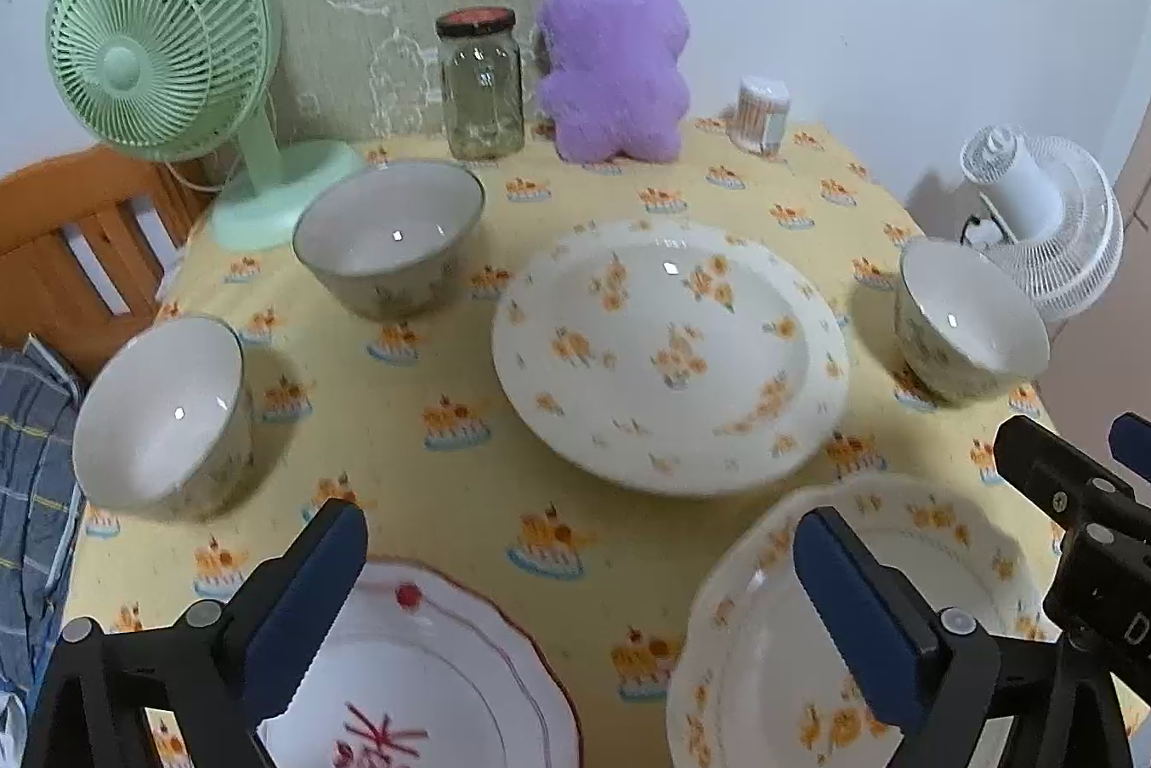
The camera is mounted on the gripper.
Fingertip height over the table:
12 centimeters
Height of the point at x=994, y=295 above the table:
6 centimeters
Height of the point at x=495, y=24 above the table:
13 centimeters
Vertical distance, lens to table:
25 centimeters
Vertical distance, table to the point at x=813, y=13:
14 centimeters
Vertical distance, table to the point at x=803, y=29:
12 centimeters
